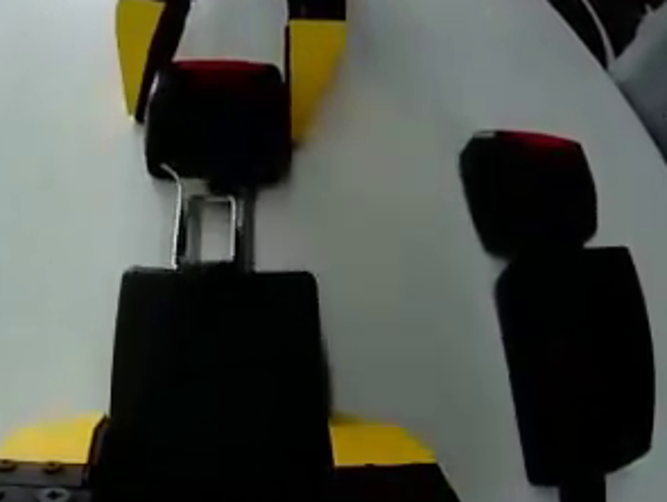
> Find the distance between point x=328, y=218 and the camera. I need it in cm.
Depth: 17.1 centimeters.
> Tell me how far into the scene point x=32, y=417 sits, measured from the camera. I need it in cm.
About 11.4 centimeters from the camera.
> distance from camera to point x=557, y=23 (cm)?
Estimated at 29.4 centimeters.
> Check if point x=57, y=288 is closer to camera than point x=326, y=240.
yes
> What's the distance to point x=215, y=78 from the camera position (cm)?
15.3 centimeters or so.
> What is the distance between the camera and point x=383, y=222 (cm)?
17.5 centimeters, roughly.
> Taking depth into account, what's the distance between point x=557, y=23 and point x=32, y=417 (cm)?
Just about 37.4 centimeters.
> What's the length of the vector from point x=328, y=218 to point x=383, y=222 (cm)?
Straight line: 2.0 centimeters.
